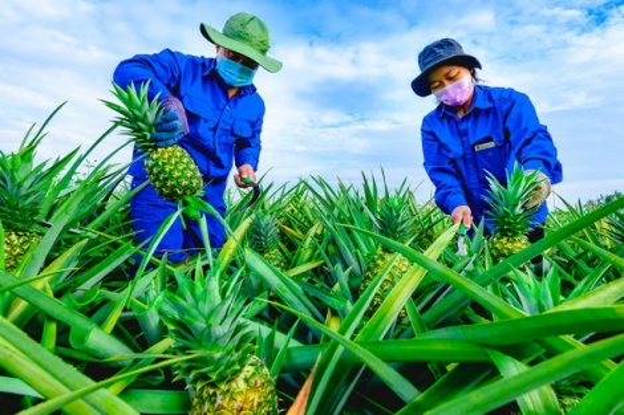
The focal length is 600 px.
With the gripper opened to 33 centimetres, will the ripe yellow pineapple at 217,345 fit between the fingers? Reply YES or NO. YES.
The green pineapple at 398,232 — depth? No need to be exact. Say it as you would aloud. One hundred fifty centimetres.
Check whether the dark blue bucket hat at 438,59 measures more than 20 centimetres from side to side. Reply YES or NO. YES.
nearer the camera? the ripe yellow pineapple at 217,345 or the blue face mask at 234,72 The ripe yellow pineapple.
Please report the distance between the lens and the dark blue bucket hat at 438,59. No need to be exact. Say it as you would aloud. Two hundred forty-five centimetres.
The blue face mask at 234,72 — how long is it? No need to be exact. Say it as you would aloud. Sixteen centimetres.
